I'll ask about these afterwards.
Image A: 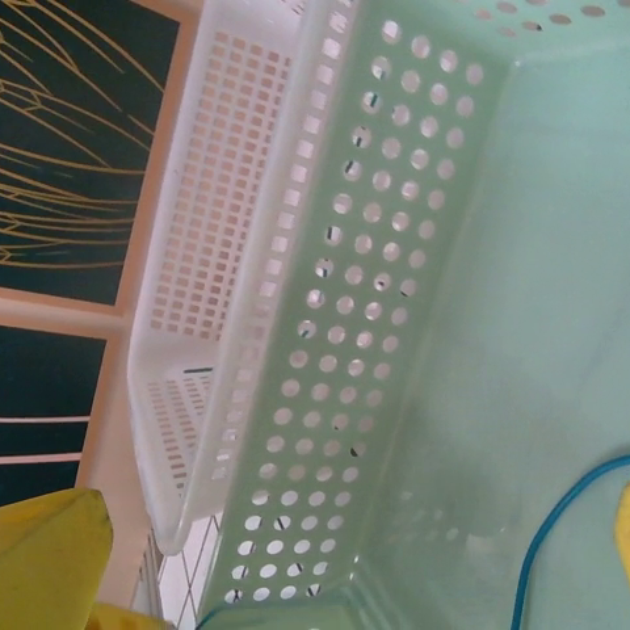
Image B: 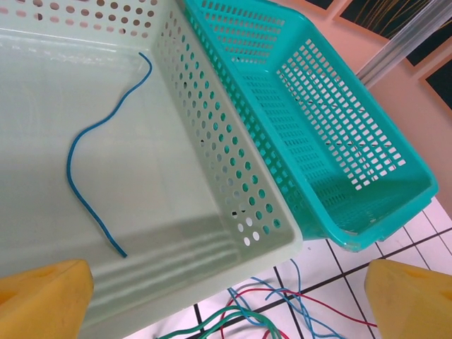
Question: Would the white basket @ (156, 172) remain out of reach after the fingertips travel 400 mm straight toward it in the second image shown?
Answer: No.

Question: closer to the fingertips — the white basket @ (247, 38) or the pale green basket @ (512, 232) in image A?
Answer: The pale green basket.

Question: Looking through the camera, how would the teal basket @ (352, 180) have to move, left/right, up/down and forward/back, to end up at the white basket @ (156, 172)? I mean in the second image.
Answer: 268 mm to the left, 13 mm up and 142 mm back.

